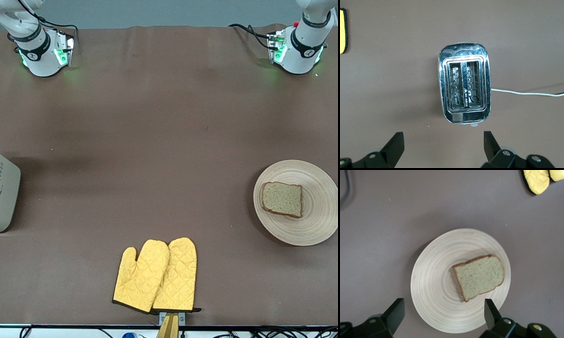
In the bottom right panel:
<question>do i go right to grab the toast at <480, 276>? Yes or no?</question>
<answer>yes</answer>
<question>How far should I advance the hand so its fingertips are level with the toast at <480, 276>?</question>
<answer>about 9.2 in</answer>
